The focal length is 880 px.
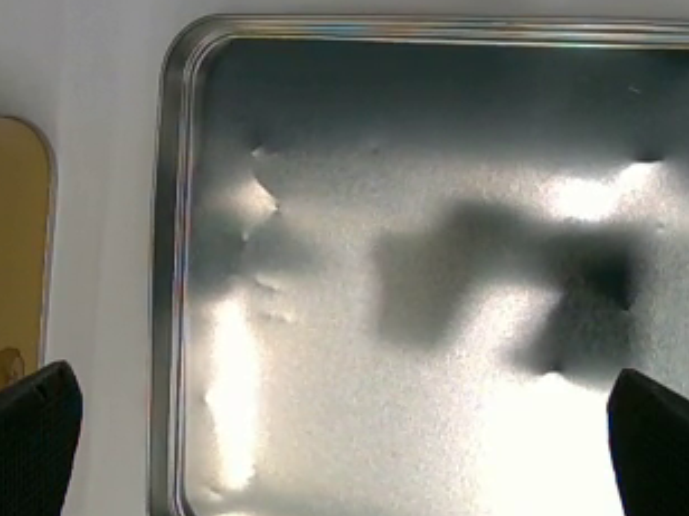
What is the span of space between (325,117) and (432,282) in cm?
6.2

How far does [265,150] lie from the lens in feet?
0.941

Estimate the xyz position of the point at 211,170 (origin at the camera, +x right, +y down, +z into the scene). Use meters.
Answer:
(-0.044, -0.029, 0.294)

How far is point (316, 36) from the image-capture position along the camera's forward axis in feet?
0.910

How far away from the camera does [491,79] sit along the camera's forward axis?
0.854 feet

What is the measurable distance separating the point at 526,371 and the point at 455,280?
0.115 feet

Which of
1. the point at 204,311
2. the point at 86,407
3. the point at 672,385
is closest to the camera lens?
the point at 672,385

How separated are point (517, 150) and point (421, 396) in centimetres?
8.2

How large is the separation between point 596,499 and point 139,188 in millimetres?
181

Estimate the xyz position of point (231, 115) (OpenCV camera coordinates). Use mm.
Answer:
(-37, -47, 290)

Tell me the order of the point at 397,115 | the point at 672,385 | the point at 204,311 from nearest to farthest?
the point at 672,385 → the point at 397,115 → the point at 204,311

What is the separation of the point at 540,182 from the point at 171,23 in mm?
133

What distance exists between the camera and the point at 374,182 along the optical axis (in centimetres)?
27.5

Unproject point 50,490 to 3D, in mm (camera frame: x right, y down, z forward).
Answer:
(-46, 37, 137)

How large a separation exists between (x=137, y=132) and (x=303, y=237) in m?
0.071

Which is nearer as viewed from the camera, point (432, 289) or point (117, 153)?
point (432, 289)

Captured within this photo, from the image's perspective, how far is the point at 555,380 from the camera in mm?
261

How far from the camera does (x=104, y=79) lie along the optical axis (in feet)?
1.003

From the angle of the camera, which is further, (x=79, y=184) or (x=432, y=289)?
(x=79, y=184)

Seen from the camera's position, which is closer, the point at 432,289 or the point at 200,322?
the point at 432,289

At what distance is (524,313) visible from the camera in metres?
0.262

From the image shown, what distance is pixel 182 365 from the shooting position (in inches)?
11.98

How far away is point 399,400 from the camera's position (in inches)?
10.95
